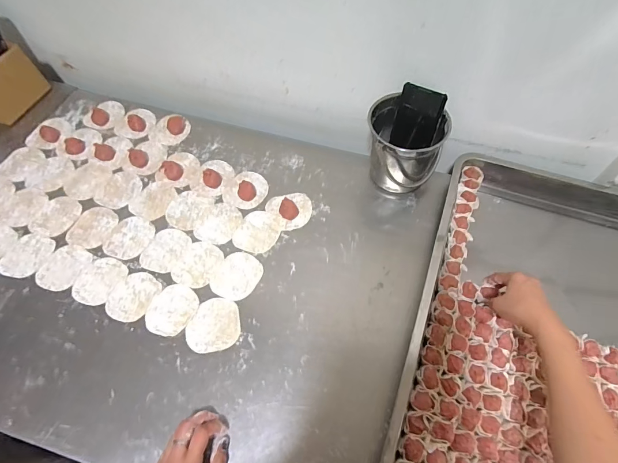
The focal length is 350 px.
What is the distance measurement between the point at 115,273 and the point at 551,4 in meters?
0.755

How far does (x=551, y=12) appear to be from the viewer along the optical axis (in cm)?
42.8

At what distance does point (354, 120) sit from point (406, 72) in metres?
0.128

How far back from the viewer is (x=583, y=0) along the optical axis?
1.320 ft

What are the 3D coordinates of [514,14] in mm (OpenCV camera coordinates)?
(284, -299, 452)

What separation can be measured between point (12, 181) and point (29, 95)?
0.685ft

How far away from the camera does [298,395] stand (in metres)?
0.497

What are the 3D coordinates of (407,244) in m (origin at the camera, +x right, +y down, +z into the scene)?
(0.176, 0.023, 0.598)

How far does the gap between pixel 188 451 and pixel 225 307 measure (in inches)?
7.64

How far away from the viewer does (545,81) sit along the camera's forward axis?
1.637 ft

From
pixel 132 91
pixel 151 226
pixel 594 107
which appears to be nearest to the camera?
pixel 594 107

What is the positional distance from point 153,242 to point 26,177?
295mm

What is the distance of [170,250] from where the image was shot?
626 millimetres

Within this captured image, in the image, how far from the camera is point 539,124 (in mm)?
558

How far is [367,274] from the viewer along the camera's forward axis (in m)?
0.574

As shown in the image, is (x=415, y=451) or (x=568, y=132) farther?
(x=568, y=132)

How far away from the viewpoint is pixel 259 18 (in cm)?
62.6

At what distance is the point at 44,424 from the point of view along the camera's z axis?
513 mm

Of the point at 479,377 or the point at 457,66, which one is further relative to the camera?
the point at 457,66

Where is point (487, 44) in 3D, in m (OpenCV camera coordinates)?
(0.266, -0.279, 0.492)

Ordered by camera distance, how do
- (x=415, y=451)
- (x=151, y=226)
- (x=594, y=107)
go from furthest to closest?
(x=151, y=226), (x=594, y=107), (x=415, y=451)

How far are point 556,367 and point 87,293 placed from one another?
0.665m

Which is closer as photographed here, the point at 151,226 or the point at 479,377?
the point at 479,377
